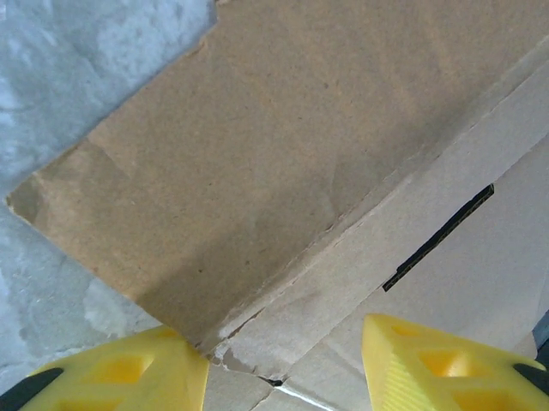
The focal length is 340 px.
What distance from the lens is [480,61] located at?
0.100 metres

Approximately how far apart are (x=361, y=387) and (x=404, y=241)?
0.103 m

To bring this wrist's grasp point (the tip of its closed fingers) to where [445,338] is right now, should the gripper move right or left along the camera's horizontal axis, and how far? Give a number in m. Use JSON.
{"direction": "right", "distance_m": 0.035}

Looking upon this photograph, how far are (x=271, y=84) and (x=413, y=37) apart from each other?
41 mm

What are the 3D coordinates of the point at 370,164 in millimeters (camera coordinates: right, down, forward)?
(26, -12, 96)

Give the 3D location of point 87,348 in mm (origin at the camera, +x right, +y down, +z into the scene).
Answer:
(-46, 34, 79)

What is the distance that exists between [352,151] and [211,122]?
4.0 centimetres

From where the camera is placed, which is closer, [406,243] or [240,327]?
[240,327]

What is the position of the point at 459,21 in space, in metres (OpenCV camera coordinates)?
(0.048, -0.049, 0.089)

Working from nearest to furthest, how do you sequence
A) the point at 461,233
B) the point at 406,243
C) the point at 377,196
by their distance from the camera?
1. the point at 377,196
2. the point at 406,243
3. the point at 461,233

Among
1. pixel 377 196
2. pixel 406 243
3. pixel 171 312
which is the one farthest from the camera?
pixel 406 243

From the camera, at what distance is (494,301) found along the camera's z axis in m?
0.229

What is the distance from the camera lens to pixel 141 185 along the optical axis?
0.219 ft

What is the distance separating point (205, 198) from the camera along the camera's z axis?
0.075 metres

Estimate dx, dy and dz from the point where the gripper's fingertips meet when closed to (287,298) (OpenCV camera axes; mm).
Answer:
(2, -6, 13)

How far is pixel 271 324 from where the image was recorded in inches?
4.24

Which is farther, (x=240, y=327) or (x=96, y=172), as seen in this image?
(x=240, y=327)

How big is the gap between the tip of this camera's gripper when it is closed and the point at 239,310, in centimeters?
1.4

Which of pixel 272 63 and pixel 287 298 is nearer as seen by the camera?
pixel 272 63

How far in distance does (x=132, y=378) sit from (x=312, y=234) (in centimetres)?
5.7

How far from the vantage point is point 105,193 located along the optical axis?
0.064 m

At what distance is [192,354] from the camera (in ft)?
0.253

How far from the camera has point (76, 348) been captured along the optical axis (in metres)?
0.078

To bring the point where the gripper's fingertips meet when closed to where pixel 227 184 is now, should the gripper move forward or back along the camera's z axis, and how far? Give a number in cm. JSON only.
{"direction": "back", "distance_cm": 1.7}

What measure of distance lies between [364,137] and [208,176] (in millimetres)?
44

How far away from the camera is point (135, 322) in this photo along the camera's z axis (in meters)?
0.083
